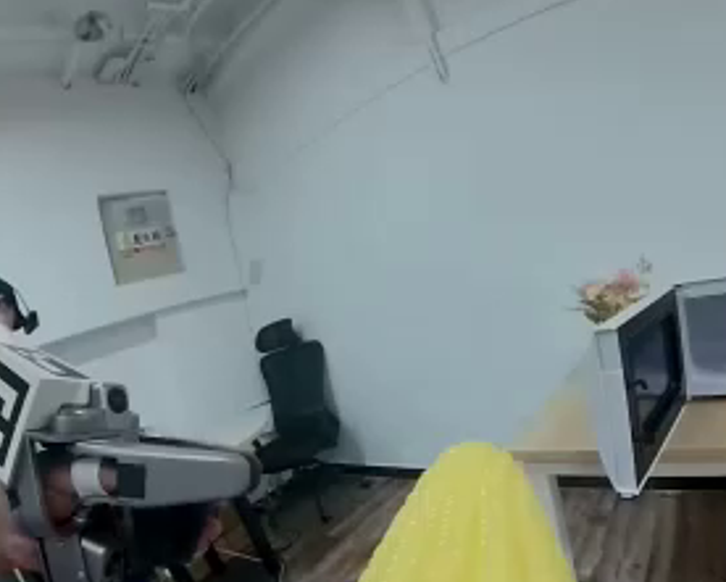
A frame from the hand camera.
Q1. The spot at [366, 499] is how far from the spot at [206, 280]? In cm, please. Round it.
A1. It comes to 186 cm.

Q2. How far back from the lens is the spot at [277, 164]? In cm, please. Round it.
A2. Looks like 271 cm.

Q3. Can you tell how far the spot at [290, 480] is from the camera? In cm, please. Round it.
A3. Depth: 268 cm.

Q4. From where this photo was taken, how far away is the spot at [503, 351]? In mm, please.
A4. Maybe 1726 mm.

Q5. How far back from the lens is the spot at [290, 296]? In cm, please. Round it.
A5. Estimated at 277 cm.

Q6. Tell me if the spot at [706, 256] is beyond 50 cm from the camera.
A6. yes

